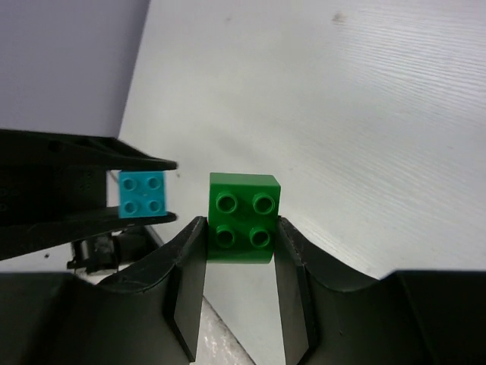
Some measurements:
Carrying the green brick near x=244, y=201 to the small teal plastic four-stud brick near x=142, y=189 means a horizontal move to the left in the frame.
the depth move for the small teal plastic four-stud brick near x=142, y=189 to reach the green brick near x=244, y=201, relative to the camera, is closer
